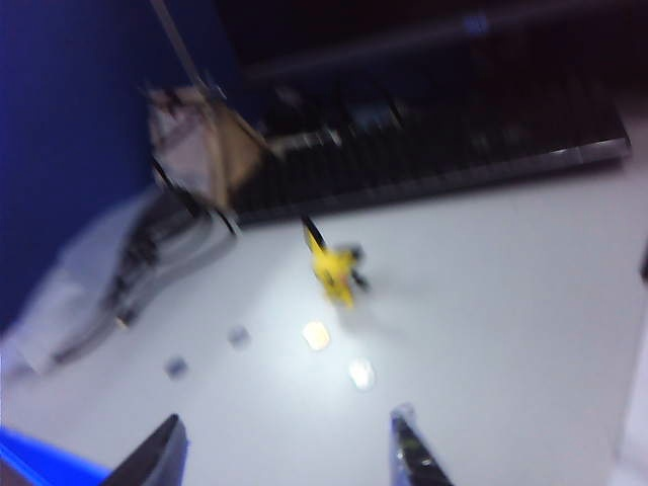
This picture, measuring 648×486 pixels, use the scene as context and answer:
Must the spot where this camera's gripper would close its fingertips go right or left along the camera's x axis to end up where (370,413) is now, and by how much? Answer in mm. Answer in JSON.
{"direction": "right", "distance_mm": 37}

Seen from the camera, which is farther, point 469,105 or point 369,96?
point 369,96

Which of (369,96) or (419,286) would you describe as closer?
(419,286)

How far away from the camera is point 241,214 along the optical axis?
57.8 centimetres

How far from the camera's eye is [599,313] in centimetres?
32.2

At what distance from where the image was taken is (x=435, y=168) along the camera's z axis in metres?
0.490

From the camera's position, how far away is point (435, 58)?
2.040 feet

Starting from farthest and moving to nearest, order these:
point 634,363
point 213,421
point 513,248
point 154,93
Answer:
point 154,93 > point 513,248 > point 213,421 > point 634,363

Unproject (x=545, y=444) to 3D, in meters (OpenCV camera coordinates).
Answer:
(0.124, 0.117, 0.267)

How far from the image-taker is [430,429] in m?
0.297

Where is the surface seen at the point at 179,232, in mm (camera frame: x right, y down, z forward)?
(-208, -13, 640)

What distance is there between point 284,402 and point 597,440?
20.8cm

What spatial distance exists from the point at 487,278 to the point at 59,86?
0.574m

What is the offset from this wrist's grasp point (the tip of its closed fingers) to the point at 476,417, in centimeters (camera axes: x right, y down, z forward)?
(10.2, 7.4, 19.7)

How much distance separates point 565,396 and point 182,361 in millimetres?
315

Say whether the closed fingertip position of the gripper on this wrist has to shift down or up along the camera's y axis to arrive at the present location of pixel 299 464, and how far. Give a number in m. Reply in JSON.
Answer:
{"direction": "down", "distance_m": 0.111}

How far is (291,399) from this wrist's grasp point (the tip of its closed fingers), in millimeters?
270

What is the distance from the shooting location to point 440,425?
296 millimetres

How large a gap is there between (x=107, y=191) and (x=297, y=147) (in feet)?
0.932

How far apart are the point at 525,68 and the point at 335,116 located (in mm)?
260

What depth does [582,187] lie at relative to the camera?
434mm

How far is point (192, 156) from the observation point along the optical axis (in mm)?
640

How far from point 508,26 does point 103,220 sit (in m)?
0.569

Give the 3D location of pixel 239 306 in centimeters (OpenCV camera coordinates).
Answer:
(-9.1, 6.5, 46.5)

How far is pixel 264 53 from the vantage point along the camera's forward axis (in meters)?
0.572

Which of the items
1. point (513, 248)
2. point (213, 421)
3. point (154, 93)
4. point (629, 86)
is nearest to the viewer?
point (213, 421)

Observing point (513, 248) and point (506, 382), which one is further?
point (513, 248)
